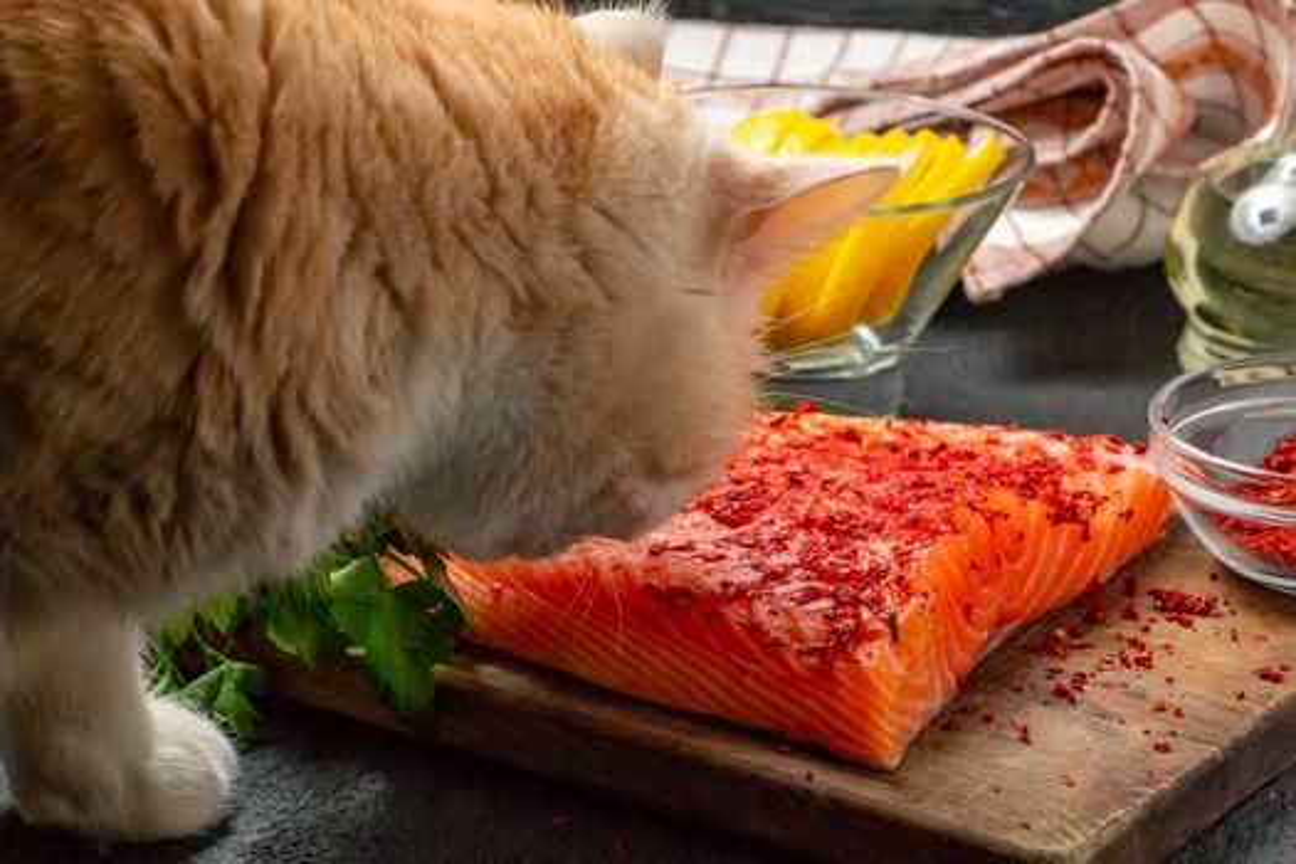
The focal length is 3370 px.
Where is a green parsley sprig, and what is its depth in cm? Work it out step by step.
Location: (322, 628)
Opposite edges: (151, 675), (448, 593)
Size in pixels = √((448 − 151)² + (675 − 593)²) = 308 px
Physical size ≈ 7.4 cm
Distance from the camera = focal length × physical size ÷ size in pixels = 3370 × 7.4 ÷ 308 = 81.0 cm
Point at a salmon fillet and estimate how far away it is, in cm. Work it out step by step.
Location: (833, 576)
Opposite edges: (477, 640), (1168, 502)
Size in pixels = √((1168 − 477)² + (640 − 502)²) = 705 px
Physical size ≈ 16.9 cm
Distance from the camera = focal length × physical size ÷ size in pixels = 3370 × 16.9 ÷ 705 = 80.8 cm
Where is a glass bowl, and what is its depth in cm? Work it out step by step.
Location: (882, 240)
Opposite edges: (847, 376), (897, 95)
Size in pixels = √((897 − 847)² + (376 − 95)²) = 285 px
Physical size ≈ 8.4 cm
Distance from the camera = focal length × physical size ÷ size in pixels = 3370 × 8.4 ÷ 285 = 99.3 cm
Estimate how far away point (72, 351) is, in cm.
67.9
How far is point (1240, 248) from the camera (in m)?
1.007
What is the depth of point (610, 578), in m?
0.804
